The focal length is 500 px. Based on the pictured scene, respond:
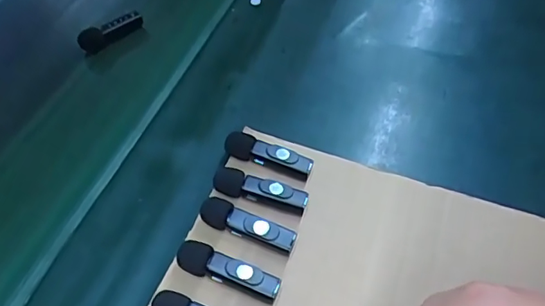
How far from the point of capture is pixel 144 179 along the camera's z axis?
365 mm

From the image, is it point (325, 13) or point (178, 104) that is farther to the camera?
point (325, 13)

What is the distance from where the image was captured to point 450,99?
0.426 meters

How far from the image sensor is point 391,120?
1.329 ft

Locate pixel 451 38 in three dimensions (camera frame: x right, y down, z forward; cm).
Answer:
(17.0, -10.9, 47.9)

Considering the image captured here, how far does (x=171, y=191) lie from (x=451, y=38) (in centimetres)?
30.4

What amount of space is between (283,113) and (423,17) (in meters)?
0.199

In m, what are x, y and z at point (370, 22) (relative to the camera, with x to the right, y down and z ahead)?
(0.096, -0.129, 0.495)

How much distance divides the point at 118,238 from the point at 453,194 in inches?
9.21

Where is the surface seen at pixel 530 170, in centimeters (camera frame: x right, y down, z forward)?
(19.2, 1.3, 37.5)

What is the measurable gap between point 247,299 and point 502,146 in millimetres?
232

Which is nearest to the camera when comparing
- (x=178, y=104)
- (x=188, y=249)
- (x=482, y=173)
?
(x=188, y=249)

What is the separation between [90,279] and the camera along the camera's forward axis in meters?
0.312

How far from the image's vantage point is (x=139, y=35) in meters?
0.495

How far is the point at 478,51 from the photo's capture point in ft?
1.532

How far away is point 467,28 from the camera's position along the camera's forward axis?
0.487m

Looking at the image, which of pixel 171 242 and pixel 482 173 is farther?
pixel 482 173

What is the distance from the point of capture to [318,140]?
385mm

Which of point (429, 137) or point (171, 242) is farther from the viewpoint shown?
point (429, 137)

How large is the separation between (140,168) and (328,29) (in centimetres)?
23.0

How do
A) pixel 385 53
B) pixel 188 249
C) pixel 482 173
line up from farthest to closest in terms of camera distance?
pixel 385 53 → pixel 482 173 → pixel 188 249

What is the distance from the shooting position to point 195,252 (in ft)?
1.020

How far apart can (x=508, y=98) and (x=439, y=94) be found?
58 mm
